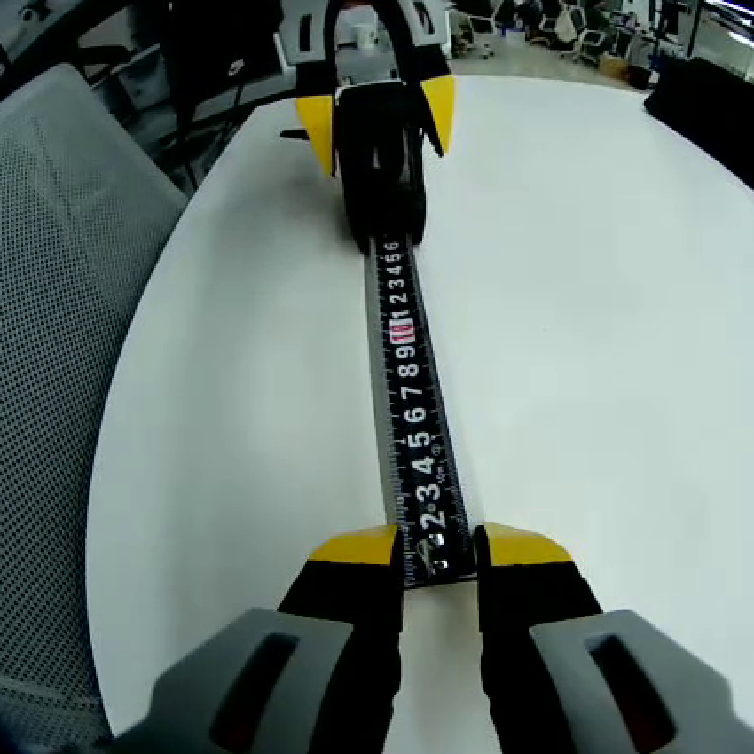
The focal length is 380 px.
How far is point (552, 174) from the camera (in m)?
0.263
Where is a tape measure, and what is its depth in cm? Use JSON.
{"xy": [417, 456], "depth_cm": 13.4}
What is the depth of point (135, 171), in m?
0.218
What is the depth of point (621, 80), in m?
3.078
